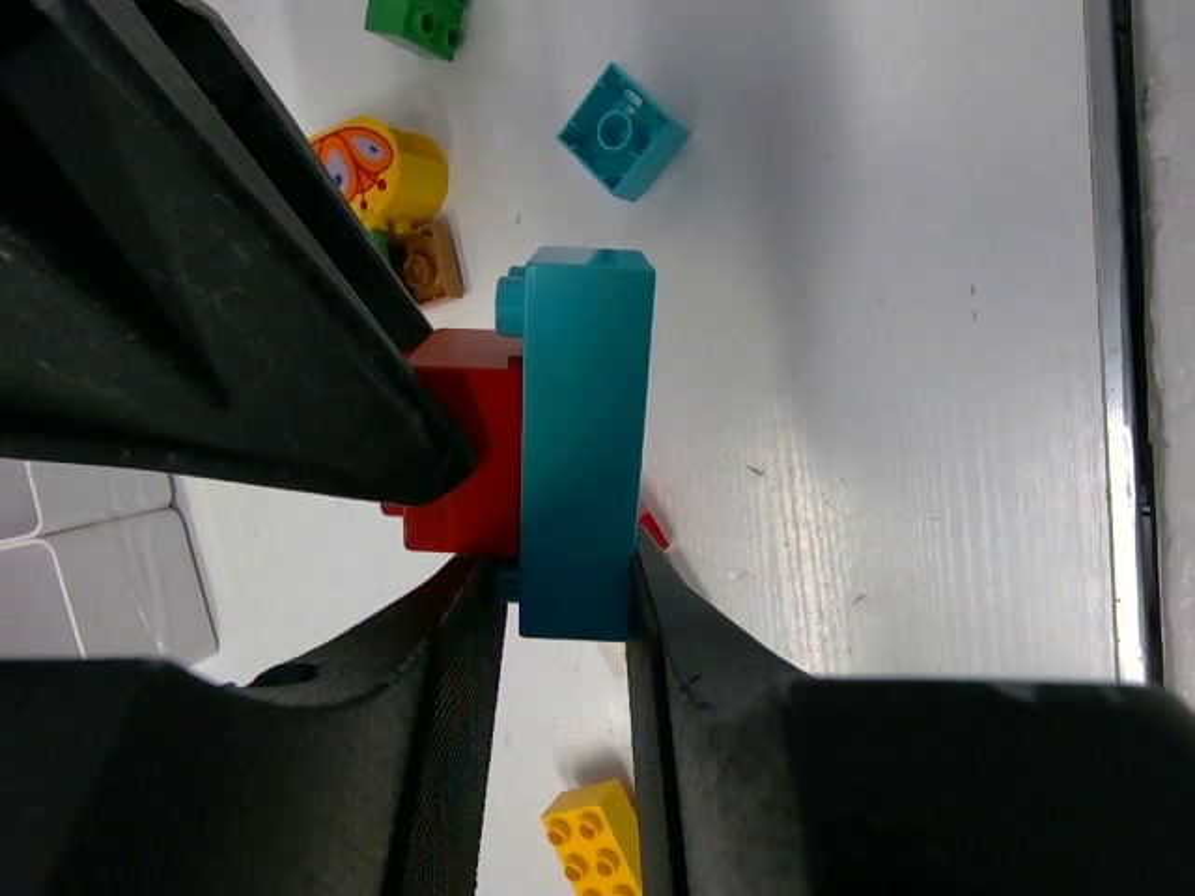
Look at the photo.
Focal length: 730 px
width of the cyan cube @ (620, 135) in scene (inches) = 1.4
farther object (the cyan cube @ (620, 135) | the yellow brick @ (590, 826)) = yellow brick
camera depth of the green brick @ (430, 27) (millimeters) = 277
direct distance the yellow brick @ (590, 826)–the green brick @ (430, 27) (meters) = 0.321
